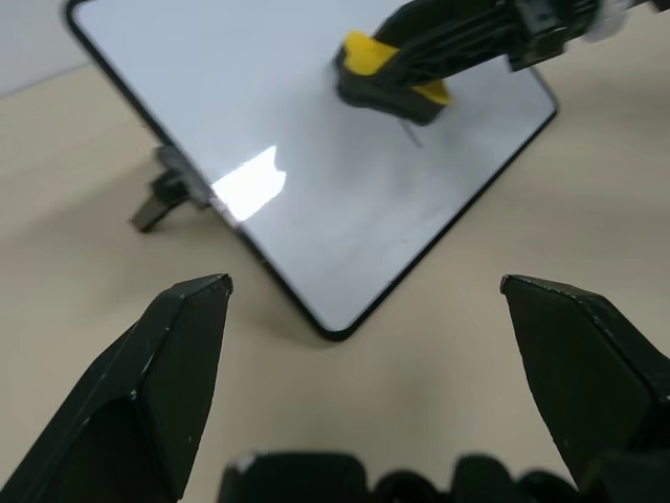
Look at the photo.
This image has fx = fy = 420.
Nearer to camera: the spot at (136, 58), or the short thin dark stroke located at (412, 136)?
The spot at (136, 58).
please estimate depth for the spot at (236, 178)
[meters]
0.186 meters.
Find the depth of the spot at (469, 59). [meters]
0.205 meters.
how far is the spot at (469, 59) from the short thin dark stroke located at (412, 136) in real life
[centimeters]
5.2 centimeters.
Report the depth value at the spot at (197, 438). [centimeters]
7.9 centimeters.
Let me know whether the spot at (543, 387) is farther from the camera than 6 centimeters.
Yes.
